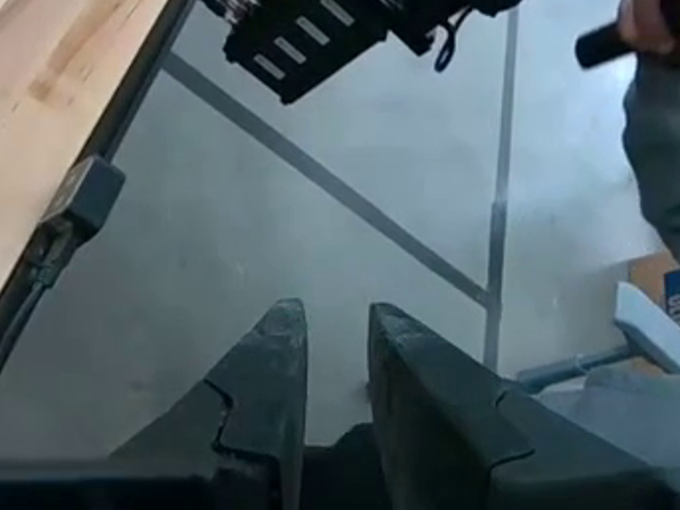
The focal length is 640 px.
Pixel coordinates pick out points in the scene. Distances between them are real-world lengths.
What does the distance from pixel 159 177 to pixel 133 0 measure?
100.8cm

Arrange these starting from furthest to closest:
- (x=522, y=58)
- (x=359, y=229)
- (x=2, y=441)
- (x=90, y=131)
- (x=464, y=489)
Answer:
(x=522, y=58), (x=359, y=229), (x=2, y=441), (x=90, y=131), (x=464, y=489)

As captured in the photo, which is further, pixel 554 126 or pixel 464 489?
pixel 554 126

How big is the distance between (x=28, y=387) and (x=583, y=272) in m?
2.349

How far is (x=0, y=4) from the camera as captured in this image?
42.0 cm

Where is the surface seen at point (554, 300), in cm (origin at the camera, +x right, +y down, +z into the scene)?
(83.0, 17.4, 259.6)

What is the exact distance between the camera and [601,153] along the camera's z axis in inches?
133.39

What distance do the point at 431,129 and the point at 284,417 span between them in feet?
7.758

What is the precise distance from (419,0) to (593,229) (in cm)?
257.7

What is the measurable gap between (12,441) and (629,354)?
3.718 ft

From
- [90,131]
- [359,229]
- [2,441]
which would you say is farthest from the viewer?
[359,229]

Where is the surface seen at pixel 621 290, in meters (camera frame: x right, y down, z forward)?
(0.500, 0.062, 1.193)

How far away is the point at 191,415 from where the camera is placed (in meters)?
0.067

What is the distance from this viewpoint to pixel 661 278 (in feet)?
9.998

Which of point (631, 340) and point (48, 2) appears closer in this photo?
point (48, 2)

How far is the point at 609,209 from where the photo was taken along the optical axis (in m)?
3.261

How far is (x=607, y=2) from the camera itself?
13.882ft

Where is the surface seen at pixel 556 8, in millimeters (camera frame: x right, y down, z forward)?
(1191, -1367, 3590)

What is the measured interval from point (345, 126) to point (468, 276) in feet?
2.197

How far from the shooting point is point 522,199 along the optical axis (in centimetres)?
266.5

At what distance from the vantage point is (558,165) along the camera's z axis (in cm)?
300.2

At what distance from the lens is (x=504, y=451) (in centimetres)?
6.3

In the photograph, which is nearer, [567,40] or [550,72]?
[550,72]
